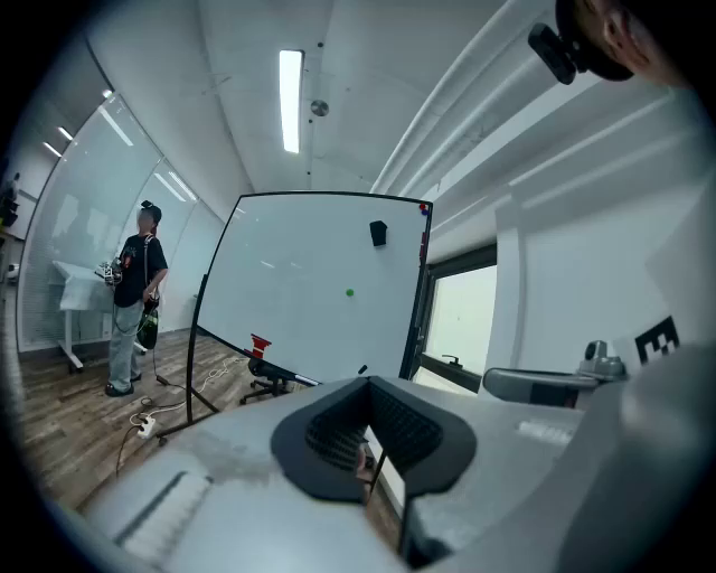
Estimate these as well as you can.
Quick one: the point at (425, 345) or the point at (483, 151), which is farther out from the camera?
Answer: point at (425, 345)
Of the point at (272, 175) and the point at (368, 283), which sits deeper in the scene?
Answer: point at (272, 175)
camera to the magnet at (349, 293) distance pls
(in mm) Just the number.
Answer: 675
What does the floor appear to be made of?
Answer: Wood or wood-look planks
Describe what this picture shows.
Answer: A wide fisheye view from a gripper shows a room with a large whiteboard on a stand, a person standing to the left with some equipment, and part of another person's head at the top right.
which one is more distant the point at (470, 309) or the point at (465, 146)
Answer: point at (470, 309)
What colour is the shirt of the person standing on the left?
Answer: The shirt is black.
